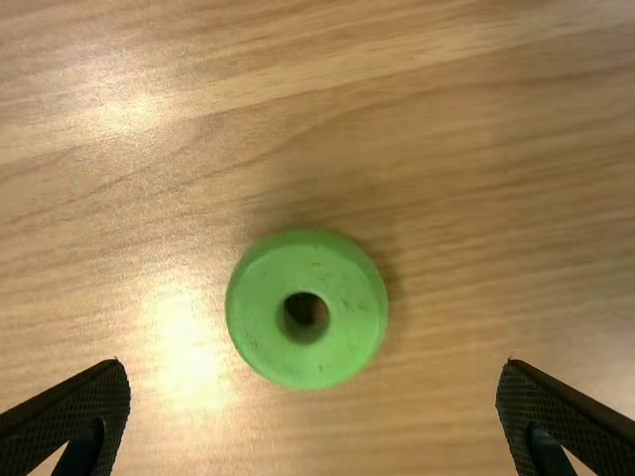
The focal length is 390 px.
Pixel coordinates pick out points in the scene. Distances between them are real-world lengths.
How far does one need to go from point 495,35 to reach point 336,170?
6.6cm

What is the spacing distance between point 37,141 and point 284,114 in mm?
90

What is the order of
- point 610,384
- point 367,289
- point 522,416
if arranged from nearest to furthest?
point 522,416, point 367,289, point 610,384

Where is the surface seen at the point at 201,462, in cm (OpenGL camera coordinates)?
(-4.4, -9.0, -15.4)

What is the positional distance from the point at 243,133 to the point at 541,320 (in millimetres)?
124

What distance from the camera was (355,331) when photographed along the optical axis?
119 mm

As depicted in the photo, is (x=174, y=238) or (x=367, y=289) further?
(x=174, y=238)

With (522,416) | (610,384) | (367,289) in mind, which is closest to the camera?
(522,416)

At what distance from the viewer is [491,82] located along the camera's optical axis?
12.5 cm

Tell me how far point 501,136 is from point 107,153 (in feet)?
0.447

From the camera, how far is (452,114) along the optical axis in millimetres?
127

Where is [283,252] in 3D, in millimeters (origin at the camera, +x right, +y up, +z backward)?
(-8, -4, -117)

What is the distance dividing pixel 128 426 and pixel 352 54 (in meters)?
0.164

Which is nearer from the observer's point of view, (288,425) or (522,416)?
(522,416)

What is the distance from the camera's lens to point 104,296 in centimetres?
14.5

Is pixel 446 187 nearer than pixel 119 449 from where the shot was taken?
Yes

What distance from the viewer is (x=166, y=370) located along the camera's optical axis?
14.8 centimetres

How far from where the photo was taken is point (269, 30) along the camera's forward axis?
127 millimetres

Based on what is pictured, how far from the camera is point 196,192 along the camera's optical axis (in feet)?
0.448

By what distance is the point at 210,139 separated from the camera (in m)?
0.133

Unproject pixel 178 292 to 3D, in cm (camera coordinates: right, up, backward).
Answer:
(-4.9, -1.9, -14.3)

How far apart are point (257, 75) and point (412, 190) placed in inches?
2.57

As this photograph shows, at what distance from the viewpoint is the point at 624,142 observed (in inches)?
4.92
